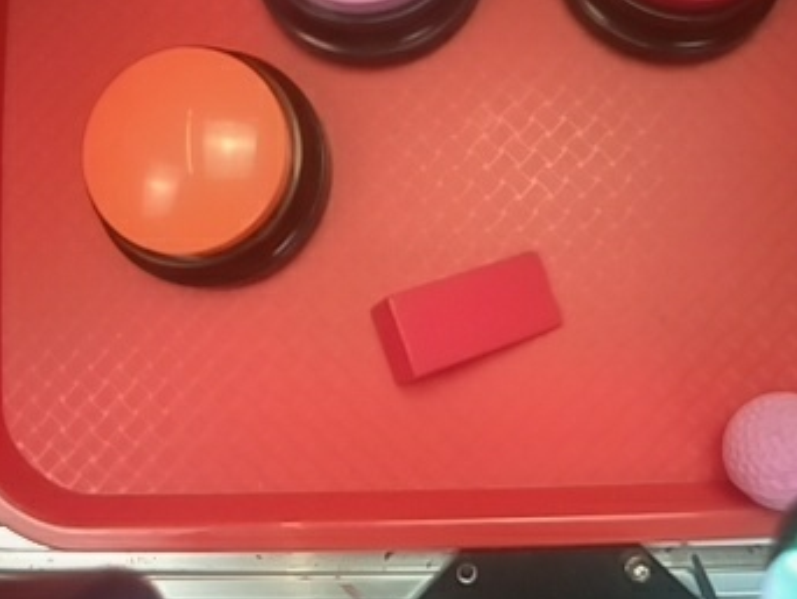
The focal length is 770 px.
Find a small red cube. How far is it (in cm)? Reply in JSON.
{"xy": [464, 315], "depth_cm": 29.2}
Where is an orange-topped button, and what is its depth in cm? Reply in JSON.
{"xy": [201, 161], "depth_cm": 26.1}
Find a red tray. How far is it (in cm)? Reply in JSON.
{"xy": [544, 495], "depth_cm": 29.2}
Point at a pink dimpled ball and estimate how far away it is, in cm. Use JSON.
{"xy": [786, 448], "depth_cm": 27.1}
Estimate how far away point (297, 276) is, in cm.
30.0
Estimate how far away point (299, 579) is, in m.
0.301
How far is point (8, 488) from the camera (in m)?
0.286
